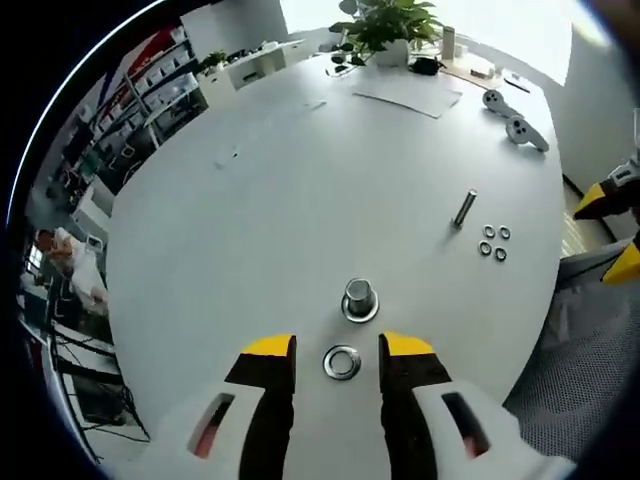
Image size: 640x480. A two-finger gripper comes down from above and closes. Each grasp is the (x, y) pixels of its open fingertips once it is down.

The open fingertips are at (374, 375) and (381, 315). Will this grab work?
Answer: No

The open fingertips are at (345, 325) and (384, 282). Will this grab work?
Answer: Yes

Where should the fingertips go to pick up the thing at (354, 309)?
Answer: [[328, 306], [392, 292]]

